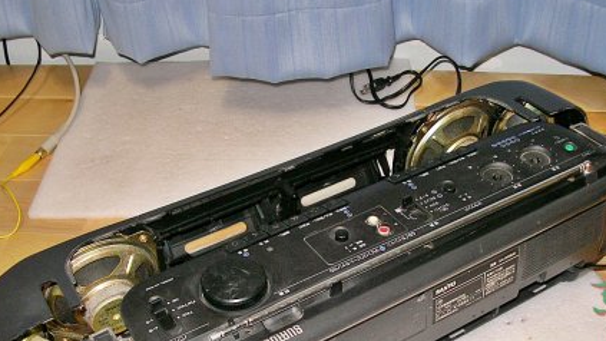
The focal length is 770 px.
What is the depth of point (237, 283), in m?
0.592
